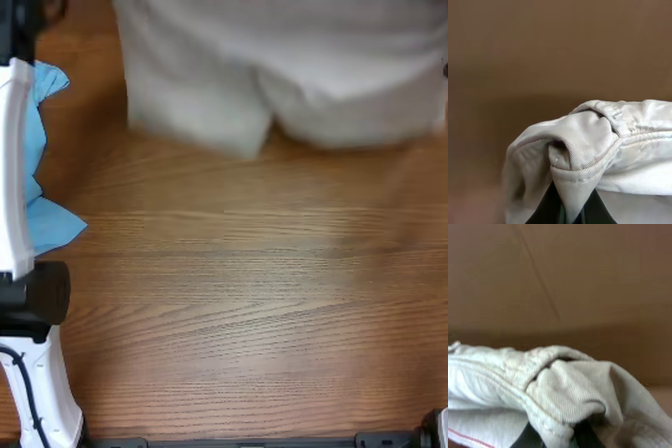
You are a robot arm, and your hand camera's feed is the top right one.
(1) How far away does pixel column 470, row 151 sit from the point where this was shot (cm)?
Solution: 34.9 cm
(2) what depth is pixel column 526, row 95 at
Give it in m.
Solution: 0.288 m
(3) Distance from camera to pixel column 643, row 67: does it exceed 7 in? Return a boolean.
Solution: true
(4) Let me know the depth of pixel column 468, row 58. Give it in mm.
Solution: 223 mm
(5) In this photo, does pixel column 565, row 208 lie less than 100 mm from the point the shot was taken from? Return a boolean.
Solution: true
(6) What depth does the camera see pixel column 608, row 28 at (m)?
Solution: 0.245 m
